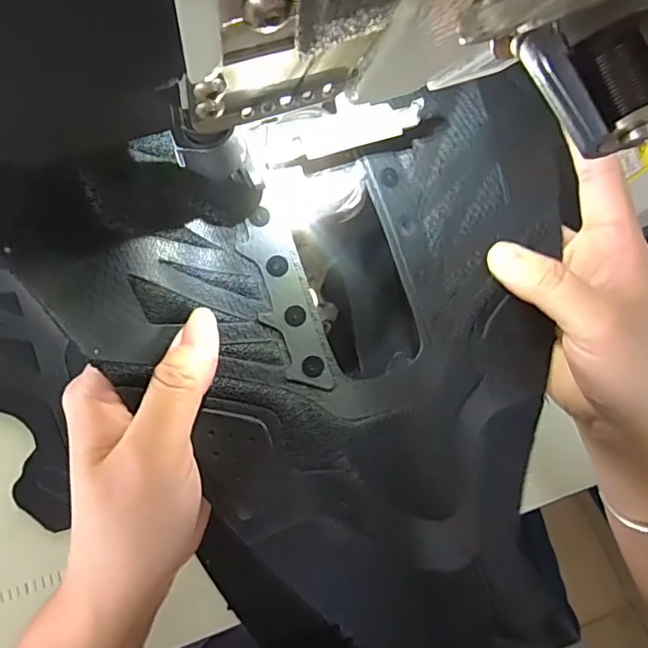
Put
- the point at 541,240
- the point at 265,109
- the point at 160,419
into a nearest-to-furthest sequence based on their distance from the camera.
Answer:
the point at 265,109, the point at 160,419, the point at 541,240

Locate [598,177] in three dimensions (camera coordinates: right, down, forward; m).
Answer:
(0.124, -0.067, 0.251)

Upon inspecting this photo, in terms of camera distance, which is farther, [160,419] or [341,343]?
[341,343]

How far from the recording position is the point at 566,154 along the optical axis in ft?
0.859

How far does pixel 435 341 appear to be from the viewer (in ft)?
0.774

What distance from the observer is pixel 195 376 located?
0.193 meters

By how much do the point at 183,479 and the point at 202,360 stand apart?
0.043 meters

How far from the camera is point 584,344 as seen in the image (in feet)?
0.741

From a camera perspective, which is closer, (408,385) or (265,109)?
(265,109)

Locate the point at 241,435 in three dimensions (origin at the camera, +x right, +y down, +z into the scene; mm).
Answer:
(-32, 43, 204)

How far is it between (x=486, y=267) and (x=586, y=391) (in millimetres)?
70

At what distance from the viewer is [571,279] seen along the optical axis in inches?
9.02

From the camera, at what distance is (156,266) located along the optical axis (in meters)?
0.202

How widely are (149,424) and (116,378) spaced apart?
2.1 cm

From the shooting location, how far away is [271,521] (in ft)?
0.652

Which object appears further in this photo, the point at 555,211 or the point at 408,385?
the point at 555,211

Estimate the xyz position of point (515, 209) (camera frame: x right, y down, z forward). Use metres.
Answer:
(0.088, -0.053, 0.252)

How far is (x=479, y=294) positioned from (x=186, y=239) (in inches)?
5.20

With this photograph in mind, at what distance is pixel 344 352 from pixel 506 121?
182 mm

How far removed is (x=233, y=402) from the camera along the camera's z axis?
0.207m

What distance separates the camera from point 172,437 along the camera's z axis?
182 mm

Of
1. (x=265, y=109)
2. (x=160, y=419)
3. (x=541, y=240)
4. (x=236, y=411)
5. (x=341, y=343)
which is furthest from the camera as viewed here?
(x=341, y=343)

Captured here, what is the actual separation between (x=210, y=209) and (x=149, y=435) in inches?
3.60
